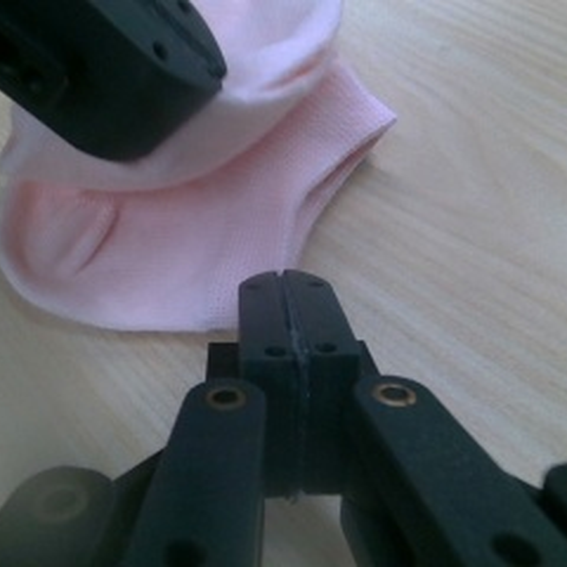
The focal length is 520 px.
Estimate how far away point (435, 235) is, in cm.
12.6
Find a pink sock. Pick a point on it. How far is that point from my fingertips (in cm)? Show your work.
Where the fingertips would meet: at (276, 313), depth ~ 11.2 cm
Pink sock: at (133, 242), depth ~ 11.5 cm
Ahead = object depth - fingertip depth = 11.5 - 11.2 = 0.3 cm
Right of the fingertips ~ -3.2 cm
Down from the fingertips ~ -1.6 cm
Total distance = sqrt(ahead**2 + right**2 + down**2) = sqrt(0.3**2 + (-3.2)**2 + (-1.6)**2) = 3.6 cm
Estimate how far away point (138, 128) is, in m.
0.10
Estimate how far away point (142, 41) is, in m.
0.09
